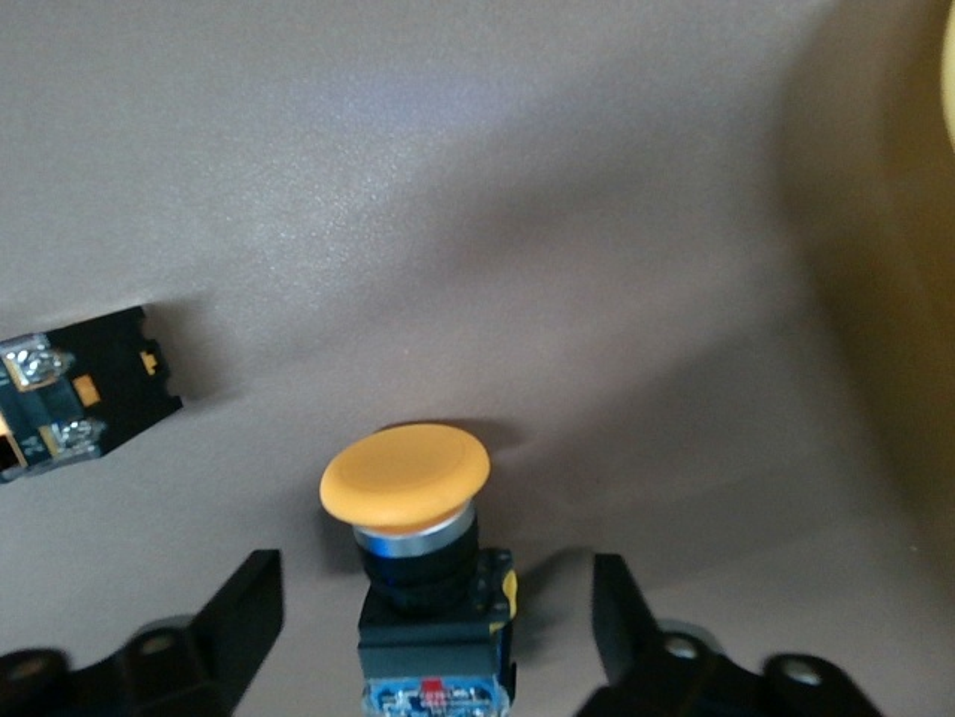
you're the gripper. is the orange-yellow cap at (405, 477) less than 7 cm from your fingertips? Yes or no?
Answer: yes
